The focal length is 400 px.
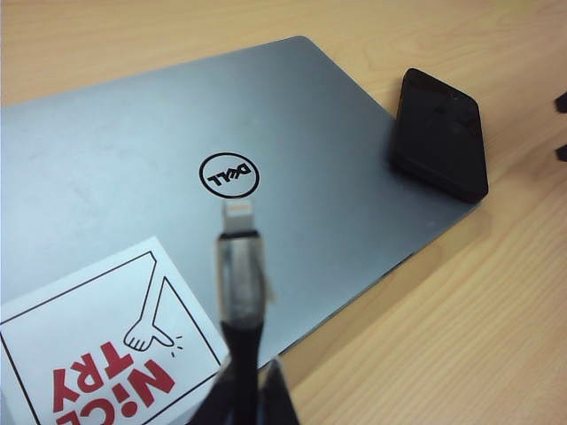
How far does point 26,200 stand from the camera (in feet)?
0.742

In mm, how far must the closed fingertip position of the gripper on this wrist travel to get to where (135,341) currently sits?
124

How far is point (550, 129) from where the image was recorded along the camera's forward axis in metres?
0.429

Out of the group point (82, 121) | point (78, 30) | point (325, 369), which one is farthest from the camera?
point (78, 30)

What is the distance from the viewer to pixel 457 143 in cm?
33.5

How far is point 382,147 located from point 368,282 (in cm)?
12.4

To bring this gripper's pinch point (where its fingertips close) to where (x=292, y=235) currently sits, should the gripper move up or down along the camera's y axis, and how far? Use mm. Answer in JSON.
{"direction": "up", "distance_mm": 24}

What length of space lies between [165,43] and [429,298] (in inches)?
12.29

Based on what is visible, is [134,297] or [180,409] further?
[134,297]

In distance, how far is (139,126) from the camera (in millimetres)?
277

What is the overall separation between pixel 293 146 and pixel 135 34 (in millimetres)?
192

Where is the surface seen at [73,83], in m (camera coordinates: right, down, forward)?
(-0.169, -0.101, 0.314)

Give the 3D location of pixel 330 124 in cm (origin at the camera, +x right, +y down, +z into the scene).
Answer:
(3.1, -7.2, 32.5)

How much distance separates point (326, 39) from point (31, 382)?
398 millimetres

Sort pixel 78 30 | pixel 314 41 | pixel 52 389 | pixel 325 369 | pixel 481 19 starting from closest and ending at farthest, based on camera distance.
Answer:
pixel 52 389 → pixel 325 369 → pixel 78 30 → pixel 314 41 → pixel 481 19

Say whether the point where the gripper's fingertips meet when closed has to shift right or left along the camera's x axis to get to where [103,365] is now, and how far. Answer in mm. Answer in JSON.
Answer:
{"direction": "left", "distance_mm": 78}

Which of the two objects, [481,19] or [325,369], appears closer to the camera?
[325,369]

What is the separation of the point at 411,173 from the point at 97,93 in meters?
0.234

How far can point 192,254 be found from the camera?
0.231m

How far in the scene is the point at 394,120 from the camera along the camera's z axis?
0.347 meters

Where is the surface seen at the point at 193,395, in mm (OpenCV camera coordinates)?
(-46, 85, 190)

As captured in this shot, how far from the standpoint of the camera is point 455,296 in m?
0.279

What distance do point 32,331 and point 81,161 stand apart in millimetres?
107

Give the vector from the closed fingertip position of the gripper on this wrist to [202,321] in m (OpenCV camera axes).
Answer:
(-0.037, 0.019, 0.115)

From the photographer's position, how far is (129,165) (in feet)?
0.841

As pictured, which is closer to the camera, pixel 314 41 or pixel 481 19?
pixel 314 41

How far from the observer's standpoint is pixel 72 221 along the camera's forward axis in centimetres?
22.6
